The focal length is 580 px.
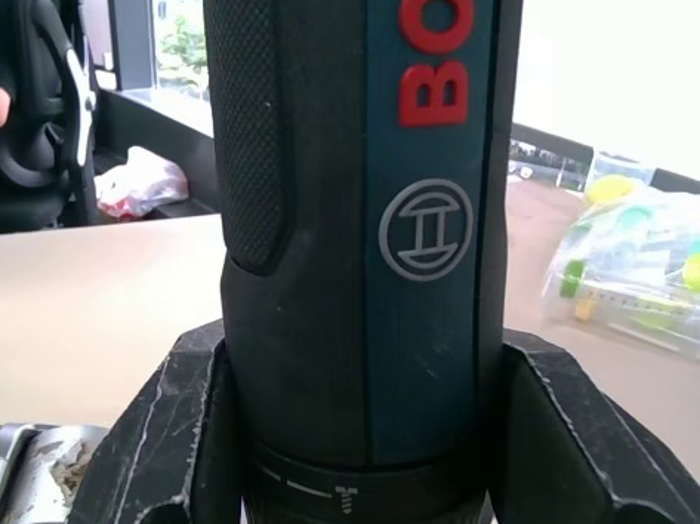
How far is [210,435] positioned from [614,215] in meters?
0.582

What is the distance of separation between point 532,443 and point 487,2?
5.0cm

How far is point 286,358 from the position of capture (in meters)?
0.068

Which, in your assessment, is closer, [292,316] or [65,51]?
[292,316]

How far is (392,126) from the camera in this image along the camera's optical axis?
6.0 cm

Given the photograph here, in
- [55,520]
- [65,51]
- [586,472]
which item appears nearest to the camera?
[586,472]

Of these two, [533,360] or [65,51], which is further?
[65,51]

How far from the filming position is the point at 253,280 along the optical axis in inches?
2.64

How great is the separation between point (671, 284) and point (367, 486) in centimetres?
47.9

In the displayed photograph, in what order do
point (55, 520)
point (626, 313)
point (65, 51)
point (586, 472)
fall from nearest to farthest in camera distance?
point (586, 472) < point (55, 520) < point (626, 313) < point (65, 51)

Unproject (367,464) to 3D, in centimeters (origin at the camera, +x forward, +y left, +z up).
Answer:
(7.1, -0.2, -2.5)

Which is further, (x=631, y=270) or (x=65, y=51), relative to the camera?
(x=65, y=51)

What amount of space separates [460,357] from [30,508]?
0.199 meters

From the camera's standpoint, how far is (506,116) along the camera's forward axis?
0.065m

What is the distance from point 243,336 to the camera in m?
0.071

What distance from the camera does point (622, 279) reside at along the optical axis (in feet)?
1.598

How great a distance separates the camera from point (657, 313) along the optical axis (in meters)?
0.477

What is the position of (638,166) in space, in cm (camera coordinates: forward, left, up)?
(69.2, -33.1, 11.0)

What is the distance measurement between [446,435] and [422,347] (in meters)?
0.014

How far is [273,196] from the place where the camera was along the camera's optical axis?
2.44 inches

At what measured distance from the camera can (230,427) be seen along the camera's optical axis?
0.250ft

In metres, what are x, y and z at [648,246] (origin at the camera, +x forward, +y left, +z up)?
(0.513, -0.254, 0.013)
